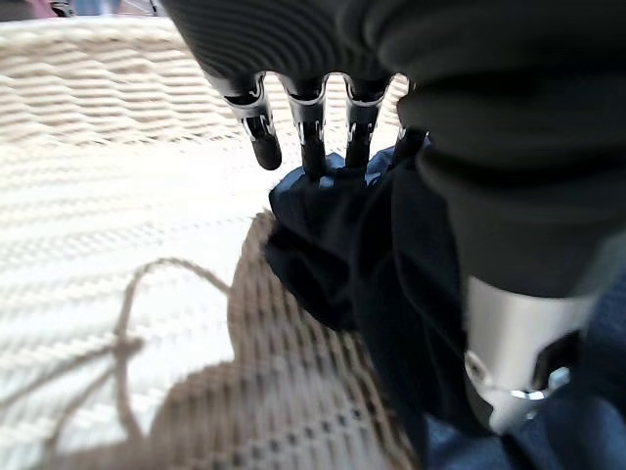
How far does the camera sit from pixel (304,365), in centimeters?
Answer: Roughly 15.7 centimeters
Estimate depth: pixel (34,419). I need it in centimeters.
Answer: Roughly 12.5 centimeters
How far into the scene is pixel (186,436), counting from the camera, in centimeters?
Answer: Roughly 13.0 centimeters
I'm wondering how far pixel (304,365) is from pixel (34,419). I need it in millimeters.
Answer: Roughly 115 millimeters
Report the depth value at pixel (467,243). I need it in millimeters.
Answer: Roughly 63 millimeters
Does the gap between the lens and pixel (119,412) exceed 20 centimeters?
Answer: No
